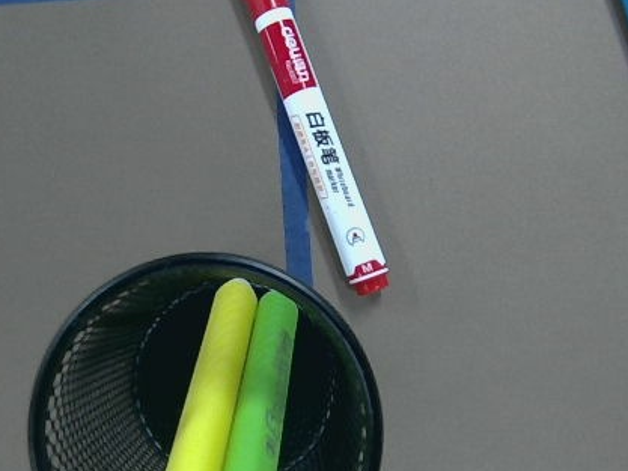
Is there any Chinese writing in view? Yes, there are Chinese characters in view.
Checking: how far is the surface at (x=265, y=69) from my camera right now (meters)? Close to 0.278 metres.
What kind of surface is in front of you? It's a plain grey-brown flat surface with strips of blue tape or lines on it.
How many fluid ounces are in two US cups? 16 US fluid ounces
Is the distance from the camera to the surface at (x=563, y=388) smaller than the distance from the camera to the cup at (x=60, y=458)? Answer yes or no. No
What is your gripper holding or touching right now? I can't see any gripper fingers in this view, so I can't tell whether it's holding anything.
